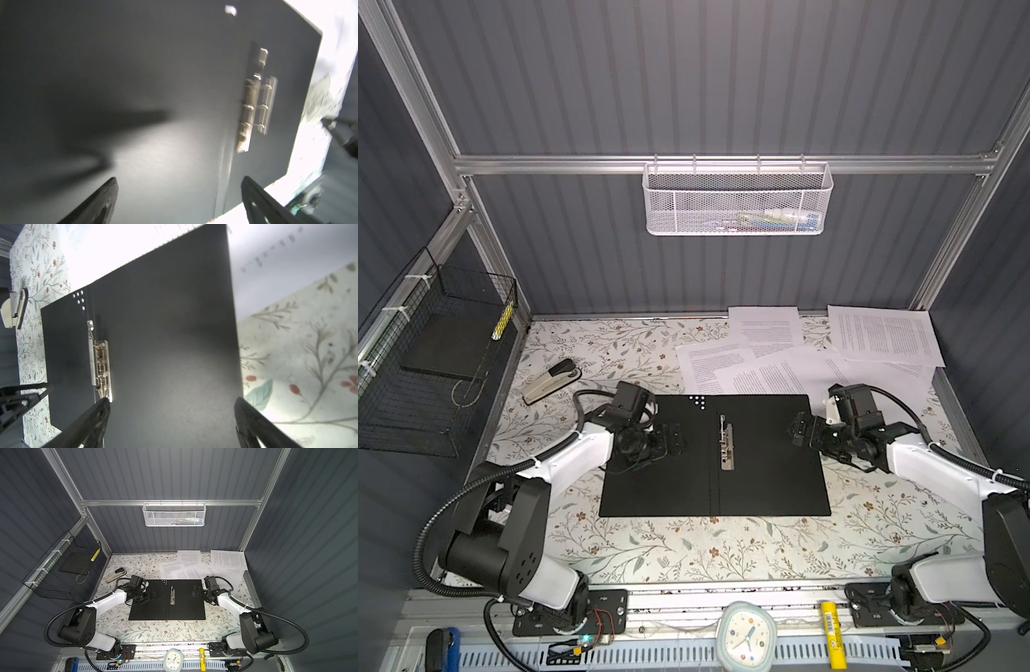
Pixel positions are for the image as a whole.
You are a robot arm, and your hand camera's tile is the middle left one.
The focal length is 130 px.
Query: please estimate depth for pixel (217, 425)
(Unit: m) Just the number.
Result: 0.13
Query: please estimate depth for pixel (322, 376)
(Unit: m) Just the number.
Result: 0.10
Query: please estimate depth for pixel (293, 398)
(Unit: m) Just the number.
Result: 0.10
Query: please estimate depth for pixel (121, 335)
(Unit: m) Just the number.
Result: 0.20
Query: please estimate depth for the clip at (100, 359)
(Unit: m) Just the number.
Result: 0.22
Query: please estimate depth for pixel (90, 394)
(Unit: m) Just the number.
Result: 0.25
